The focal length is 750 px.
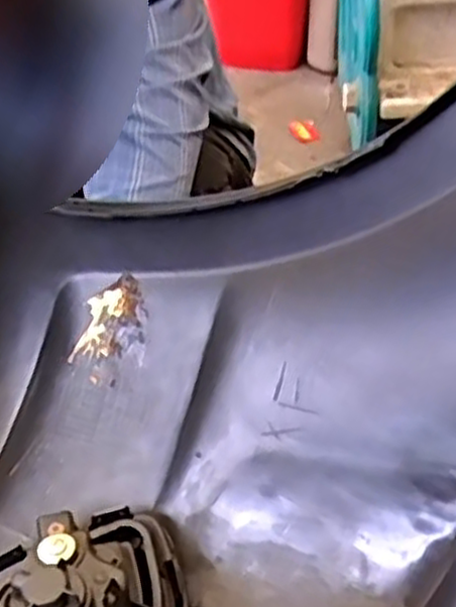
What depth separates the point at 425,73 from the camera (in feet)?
5.001

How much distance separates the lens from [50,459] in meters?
0.591

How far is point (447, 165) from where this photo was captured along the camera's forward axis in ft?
1.625

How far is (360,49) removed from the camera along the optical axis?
4.633 feet

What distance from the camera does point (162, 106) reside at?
0.747m

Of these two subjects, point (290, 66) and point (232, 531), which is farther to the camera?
point (290, 66)

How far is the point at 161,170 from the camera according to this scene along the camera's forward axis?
2.450ft

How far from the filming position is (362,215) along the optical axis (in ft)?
1.702

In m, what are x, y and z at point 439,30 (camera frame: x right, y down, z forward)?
(0.405, -0.518, 1.466)

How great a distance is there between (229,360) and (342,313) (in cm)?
9.1

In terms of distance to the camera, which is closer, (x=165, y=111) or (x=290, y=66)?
(x=165, y=111)

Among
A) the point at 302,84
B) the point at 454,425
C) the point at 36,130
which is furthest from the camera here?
the point at 302,84

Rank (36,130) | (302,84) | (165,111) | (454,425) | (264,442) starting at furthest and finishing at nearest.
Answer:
(302,84)
(36,130)
(165,111)
(264,442)
(454,425)

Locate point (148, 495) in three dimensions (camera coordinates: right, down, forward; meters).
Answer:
(-0.060, 0.147, 0.566)

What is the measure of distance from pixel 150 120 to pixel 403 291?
34.0cm

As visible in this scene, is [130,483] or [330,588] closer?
[330,588]

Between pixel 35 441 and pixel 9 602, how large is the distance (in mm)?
192

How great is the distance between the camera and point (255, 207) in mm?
535

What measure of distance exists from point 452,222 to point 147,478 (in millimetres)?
290

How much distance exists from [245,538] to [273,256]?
20.6 centimetres

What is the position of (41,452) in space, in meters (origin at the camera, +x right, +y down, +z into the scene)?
(-0.146, 0.118, 0.595)

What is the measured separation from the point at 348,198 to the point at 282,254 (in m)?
0.066

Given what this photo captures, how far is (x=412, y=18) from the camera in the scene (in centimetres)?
144.7
